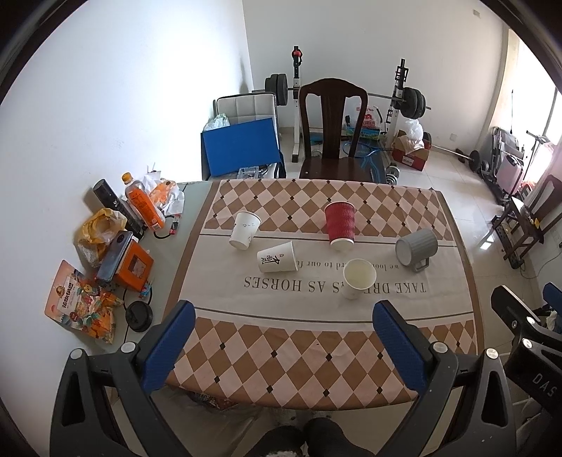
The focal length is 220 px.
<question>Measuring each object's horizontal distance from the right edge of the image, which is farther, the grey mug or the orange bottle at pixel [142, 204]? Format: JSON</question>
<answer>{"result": "the orange bottle"}</answer>
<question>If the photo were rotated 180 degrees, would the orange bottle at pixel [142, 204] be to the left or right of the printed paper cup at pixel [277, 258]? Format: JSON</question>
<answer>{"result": "right"}</answer>
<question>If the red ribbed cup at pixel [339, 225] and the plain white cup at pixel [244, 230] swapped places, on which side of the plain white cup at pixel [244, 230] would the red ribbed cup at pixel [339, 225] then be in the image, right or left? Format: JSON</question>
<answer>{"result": "left"}</answer>
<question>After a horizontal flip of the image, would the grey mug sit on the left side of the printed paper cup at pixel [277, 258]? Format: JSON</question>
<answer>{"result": "yes"}</answer>
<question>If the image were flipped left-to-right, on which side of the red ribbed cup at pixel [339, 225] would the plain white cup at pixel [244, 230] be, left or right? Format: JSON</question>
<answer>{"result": "right"}</answer>
